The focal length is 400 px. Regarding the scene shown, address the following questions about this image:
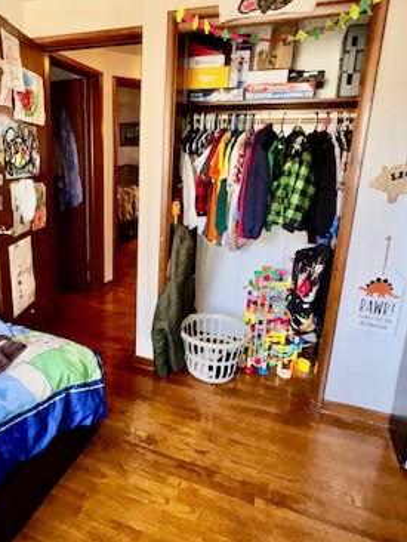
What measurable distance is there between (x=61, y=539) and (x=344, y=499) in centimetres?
112

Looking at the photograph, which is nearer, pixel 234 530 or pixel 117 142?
pixel 234 530

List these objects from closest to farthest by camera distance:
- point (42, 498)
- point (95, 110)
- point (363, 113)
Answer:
point (42, 498), point (363, 113), point (95, 110)

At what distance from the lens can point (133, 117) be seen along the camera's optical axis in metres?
5.44

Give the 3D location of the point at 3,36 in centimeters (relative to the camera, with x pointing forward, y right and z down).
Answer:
(198, -109, -128)

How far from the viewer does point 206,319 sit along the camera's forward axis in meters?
2.65

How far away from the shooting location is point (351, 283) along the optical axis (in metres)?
2.12

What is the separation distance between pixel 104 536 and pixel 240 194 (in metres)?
1.64

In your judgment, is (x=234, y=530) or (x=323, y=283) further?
(x=323, y=283)

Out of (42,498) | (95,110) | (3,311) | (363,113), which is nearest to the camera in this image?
(42,498)

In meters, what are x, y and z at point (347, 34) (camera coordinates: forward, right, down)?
(2.10, 0.71, -1.20)

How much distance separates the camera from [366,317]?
2140 millimetres

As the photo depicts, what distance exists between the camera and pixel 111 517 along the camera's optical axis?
1.49m

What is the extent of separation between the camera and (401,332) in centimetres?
212

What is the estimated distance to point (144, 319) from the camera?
8.13 feet

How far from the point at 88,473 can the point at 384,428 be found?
59.0 inches

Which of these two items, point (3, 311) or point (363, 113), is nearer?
point (363, 113)

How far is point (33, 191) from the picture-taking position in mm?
2400

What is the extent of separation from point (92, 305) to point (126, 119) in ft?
10.0

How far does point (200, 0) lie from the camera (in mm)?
1942

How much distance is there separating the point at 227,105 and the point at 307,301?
1.22 metres

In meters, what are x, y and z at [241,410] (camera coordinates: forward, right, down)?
(2.21, 0.19, 0.75)

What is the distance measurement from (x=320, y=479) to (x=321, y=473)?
1.6 inches
